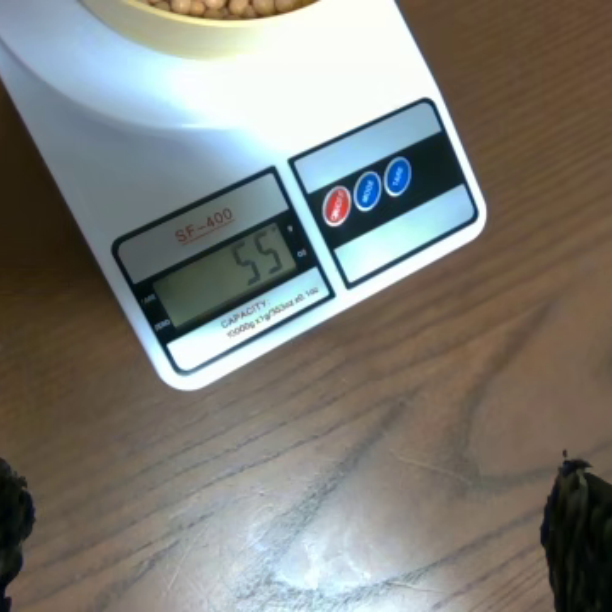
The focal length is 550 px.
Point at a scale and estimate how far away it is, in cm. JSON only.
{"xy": [262, 170], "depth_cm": 20.8}
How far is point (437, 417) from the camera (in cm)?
24.0
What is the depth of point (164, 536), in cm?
21.3
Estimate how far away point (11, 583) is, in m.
0.200
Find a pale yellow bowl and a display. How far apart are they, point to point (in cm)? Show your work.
Pale yellow bowl: at (191, 36), depth ≈ 15.4 cm
Display: at (232, 272), depth ≈ 20.6 cm
Gap across the image ≈ 6.3 cm
Depth gap = 20.6 − 15.4 = 5.2 cm
Straight-line distance = √(gap across the image² + depth gap²) = √(6.3² + 5.2²) = 8.2 cm
